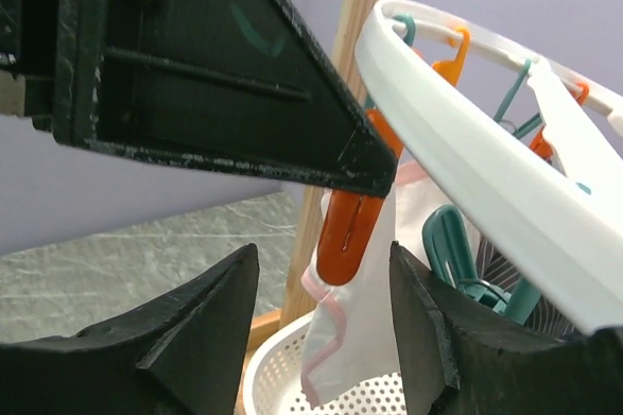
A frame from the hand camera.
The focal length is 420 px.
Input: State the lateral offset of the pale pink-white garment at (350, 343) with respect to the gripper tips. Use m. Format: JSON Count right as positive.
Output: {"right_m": 0.015}
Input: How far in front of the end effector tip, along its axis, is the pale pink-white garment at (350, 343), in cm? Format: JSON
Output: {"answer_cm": 2.9}
